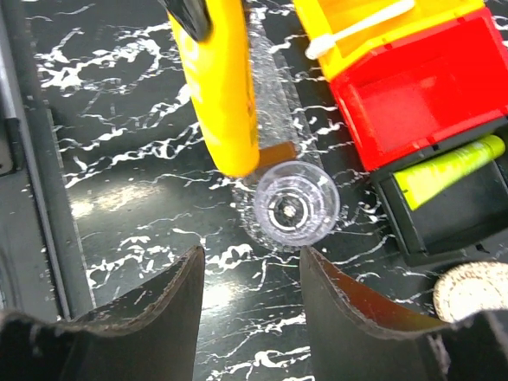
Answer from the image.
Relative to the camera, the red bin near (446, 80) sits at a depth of 0.44 metres.
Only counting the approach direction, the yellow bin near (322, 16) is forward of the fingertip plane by 0.36 metres.
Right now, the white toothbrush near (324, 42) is 0.33 metres from the gripper tips.
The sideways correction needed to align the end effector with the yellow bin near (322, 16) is 0.08 metres to the right.
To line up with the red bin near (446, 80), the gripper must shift right.
